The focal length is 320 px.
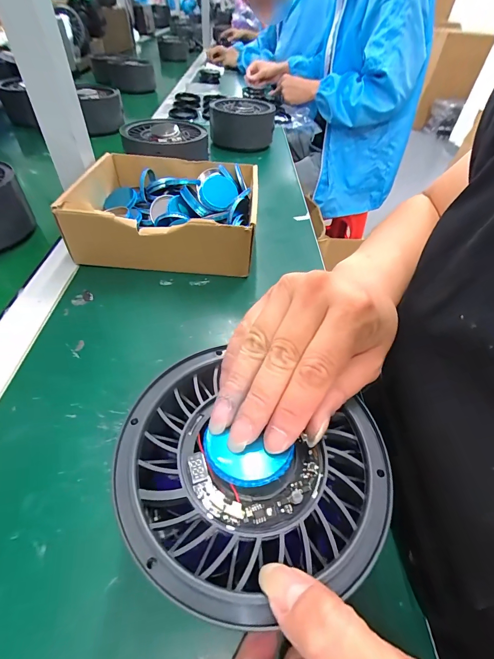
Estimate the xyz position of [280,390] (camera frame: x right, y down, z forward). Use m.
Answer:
(0.017, 0.031, 0.159)

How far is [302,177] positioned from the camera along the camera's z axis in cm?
116.7

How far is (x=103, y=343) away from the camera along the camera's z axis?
0.297 meters

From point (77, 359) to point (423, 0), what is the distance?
47.27 inches

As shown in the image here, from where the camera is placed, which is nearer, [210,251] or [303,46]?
[210,251]

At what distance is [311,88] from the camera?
3.535 feet

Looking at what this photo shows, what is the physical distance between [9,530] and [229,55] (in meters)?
1.812

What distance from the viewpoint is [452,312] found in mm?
177

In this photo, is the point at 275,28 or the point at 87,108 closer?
the point at 87,108

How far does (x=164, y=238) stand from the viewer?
0.337 meters

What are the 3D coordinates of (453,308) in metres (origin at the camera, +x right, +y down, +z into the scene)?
(0.116, -0.012, 0.178)

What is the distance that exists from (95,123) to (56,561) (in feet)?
2.821

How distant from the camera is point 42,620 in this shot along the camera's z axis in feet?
0.542

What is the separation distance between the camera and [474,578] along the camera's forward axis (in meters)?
0.129

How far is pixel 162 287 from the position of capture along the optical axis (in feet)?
1.169

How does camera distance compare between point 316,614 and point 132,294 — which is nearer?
point 316,614

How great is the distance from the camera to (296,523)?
0.146 meters

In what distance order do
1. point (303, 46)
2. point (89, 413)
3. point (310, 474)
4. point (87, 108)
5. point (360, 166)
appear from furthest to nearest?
1. point (303, 46)
2. point (360, 166)
3. point (87, 108)
4. point (89, 413)
5. point (310, 474)

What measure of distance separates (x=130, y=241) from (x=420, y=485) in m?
0.330

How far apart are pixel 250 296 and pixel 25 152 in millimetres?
752

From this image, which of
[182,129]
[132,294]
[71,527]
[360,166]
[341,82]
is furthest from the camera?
[360,166]

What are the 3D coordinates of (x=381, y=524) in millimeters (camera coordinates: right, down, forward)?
(61, 89, 143)

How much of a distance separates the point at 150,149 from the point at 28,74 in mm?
171
